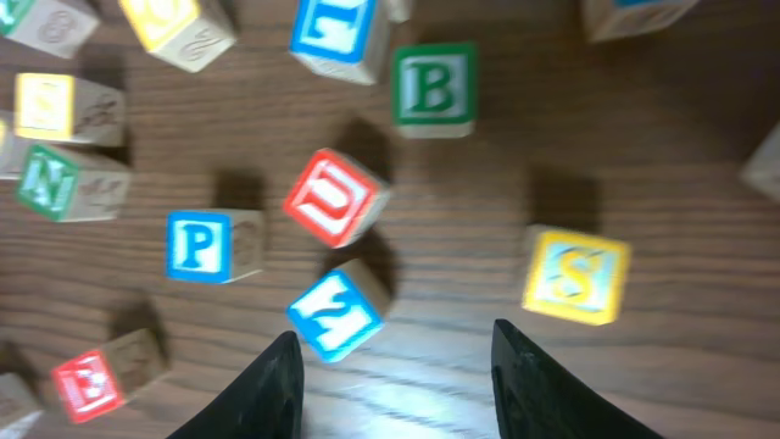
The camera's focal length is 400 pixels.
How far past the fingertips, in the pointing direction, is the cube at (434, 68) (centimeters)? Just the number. 8.4
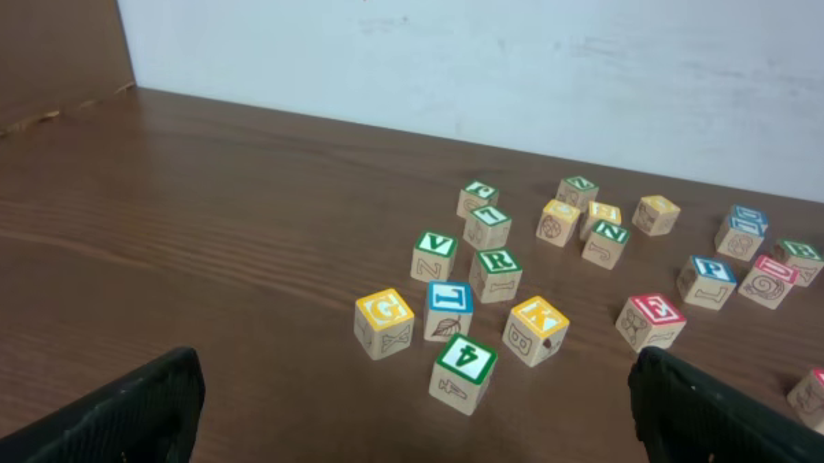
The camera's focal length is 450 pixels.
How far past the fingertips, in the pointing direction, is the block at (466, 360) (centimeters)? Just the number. 13.3
